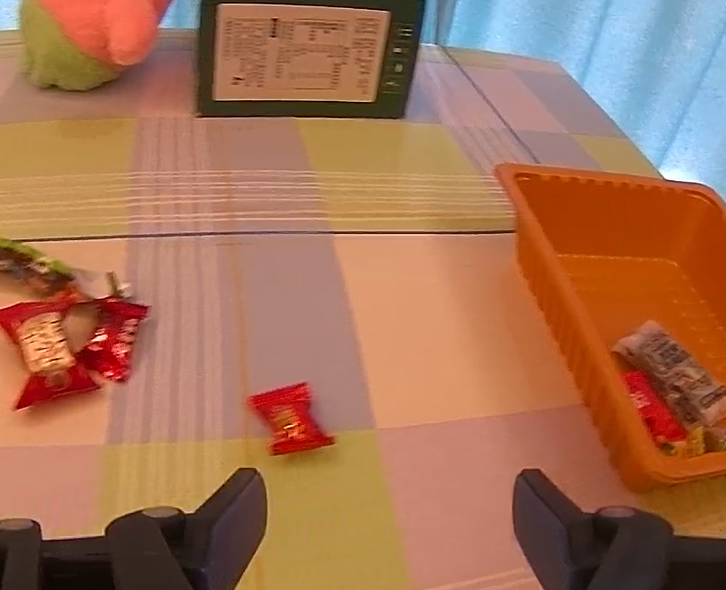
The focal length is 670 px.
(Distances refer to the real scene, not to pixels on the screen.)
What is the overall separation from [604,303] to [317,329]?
8.69 inches

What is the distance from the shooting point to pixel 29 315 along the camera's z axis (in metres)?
0.34

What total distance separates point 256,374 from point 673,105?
0.83 metres

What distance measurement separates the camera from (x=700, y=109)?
0.94 metres

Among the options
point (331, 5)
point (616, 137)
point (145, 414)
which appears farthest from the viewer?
point (616, 137)

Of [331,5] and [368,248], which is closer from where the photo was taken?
[368,248]

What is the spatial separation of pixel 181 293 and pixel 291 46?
26.9cm

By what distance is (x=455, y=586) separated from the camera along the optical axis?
30.1 cm

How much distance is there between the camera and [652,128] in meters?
0.96

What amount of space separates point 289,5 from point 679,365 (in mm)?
429

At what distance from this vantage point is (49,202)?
47.1 cm

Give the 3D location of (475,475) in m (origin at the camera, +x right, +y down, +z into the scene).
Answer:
(0.061, 0.099, 0.354)

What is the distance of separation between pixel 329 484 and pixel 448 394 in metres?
0.10

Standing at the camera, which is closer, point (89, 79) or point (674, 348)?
point (674, 348)

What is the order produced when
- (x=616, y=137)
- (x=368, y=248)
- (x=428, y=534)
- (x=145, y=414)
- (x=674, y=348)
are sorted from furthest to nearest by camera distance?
(x=616, y=137) → (x=368, y=248) → (x=674, y=348) → (x=145, y=414) → (x=428, y=534)

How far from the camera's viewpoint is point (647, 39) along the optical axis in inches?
34.40

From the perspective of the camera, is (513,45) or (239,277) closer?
(239,277)

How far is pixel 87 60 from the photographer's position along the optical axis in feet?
1.87

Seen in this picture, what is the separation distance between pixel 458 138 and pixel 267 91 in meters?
0.19

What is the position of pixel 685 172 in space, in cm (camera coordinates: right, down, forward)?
(54.0, -21.1, 102.2)

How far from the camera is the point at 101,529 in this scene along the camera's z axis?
29.4cm

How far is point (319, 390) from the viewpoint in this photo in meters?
0.38

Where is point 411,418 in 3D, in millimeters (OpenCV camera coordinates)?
(27, 70, 378)
